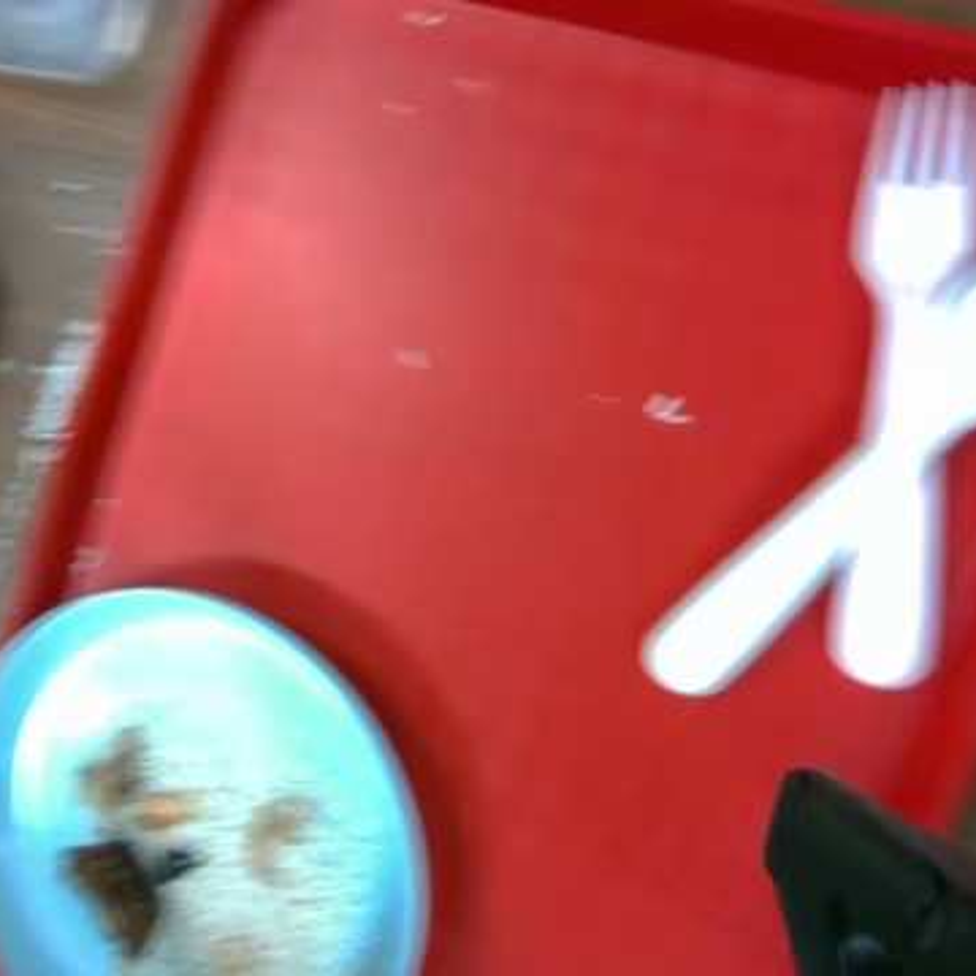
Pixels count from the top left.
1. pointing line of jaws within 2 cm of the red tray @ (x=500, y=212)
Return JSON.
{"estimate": false}
